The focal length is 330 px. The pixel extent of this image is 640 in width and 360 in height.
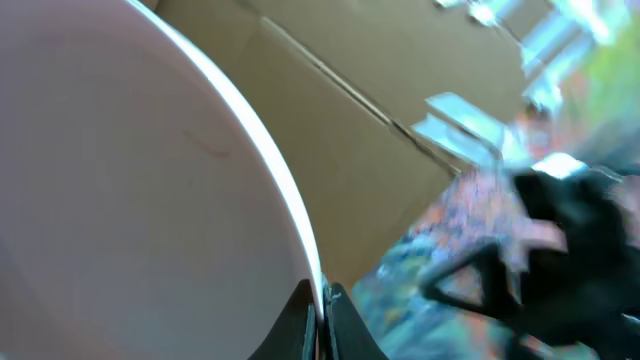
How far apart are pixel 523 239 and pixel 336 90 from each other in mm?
562

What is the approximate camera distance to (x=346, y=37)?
70.7 centimetres

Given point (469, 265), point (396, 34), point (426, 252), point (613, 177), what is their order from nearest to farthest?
point (613, 177) → point (469, 265) → point (396, 34) → point (426, 252)

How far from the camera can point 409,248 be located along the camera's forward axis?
0.853 metres

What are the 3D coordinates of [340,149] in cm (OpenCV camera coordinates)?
(4.7, -7.5, 78.0)

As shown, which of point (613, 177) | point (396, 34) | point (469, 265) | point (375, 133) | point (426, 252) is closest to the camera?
point (613, 177)

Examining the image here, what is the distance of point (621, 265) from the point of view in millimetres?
204

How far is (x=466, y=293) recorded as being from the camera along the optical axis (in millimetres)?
260

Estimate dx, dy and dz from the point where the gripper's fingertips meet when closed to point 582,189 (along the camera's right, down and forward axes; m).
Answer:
(0.169, -0.028, 0.111)

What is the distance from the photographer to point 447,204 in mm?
819

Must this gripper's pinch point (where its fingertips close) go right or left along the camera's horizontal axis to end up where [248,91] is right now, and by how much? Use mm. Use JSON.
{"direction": "left", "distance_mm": 168}

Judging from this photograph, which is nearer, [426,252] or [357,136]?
[357,136]

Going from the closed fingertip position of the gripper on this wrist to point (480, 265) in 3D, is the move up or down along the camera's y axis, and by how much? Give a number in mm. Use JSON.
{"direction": "down", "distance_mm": 34}

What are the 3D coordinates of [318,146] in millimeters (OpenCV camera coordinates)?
(-6, -83, 782)

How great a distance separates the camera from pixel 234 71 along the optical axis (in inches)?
29.36

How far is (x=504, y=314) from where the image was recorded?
0.841 ft

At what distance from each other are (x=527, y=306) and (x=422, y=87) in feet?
1.883

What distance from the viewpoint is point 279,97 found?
0.756 metres

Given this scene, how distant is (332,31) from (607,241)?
638 mm

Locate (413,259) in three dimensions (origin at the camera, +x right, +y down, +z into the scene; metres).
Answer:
(0.245, 0.208, 0.858)

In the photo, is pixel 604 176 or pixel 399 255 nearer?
pixel 604 176

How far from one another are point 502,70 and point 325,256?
0.603m

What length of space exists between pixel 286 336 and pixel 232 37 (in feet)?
2.544

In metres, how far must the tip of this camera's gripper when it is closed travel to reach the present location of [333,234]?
0.754

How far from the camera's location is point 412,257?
0.858m

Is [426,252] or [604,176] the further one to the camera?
[426,252]

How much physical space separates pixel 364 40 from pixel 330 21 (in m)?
0.084
